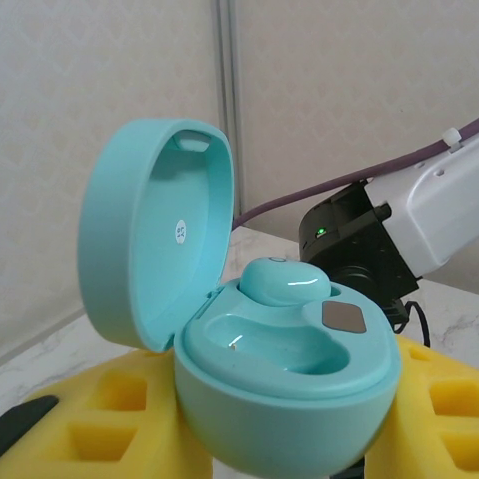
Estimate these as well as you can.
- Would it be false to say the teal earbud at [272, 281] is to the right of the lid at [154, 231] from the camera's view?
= no
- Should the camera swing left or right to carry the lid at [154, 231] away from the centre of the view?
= right
